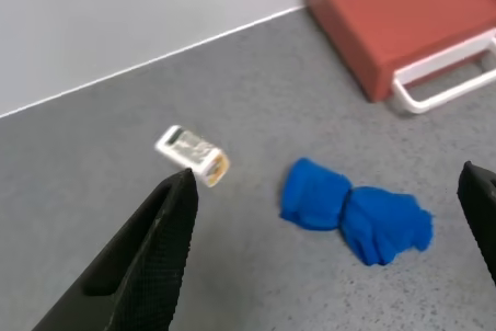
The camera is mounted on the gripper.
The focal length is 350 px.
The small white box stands four centimetres high.
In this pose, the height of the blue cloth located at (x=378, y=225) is six centimetres.
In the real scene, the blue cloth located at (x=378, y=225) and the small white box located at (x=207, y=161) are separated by twenty-one centimetres, point to point.
